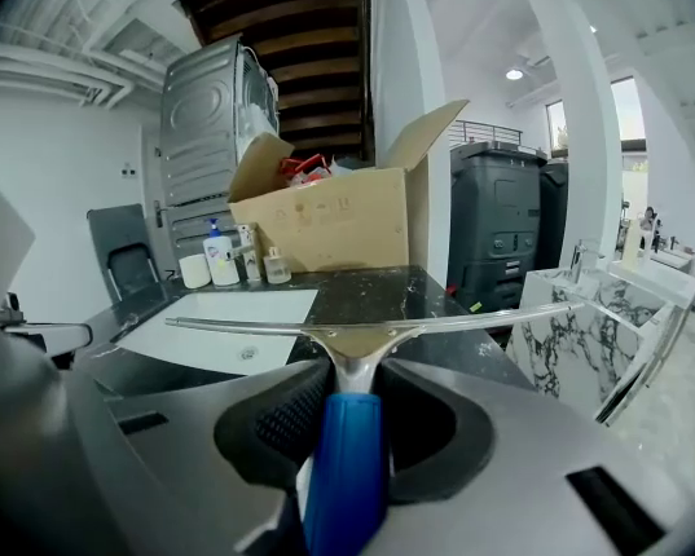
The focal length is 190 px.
[request] Estimate the true distance between point (312, 136) and point (427, 128).
[reply] Around 202.5 centimeters, point to point.
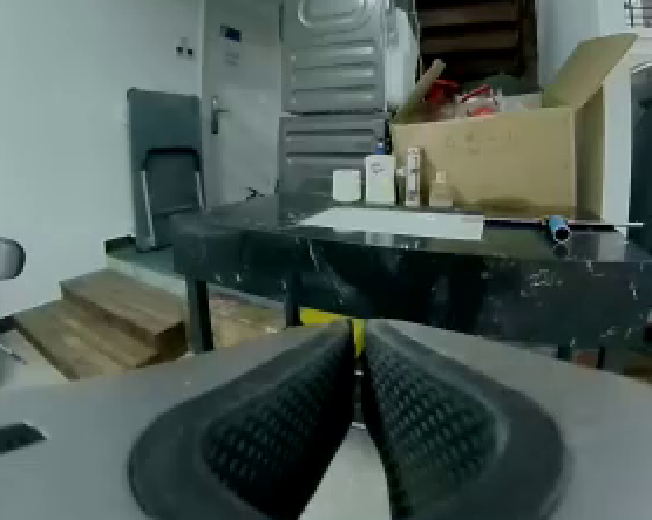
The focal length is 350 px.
[request] Estimate the true distance between the squeegee @ (559, 228) and point (242, 125).
[reply] Around 331.2 centimeters, point to point.
